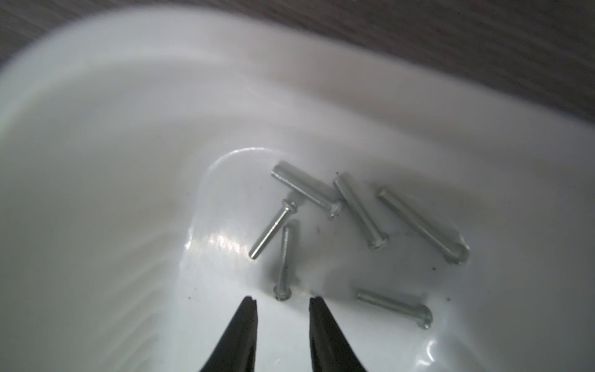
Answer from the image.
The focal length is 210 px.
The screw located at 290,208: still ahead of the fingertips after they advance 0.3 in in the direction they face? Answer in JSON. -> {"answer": true}
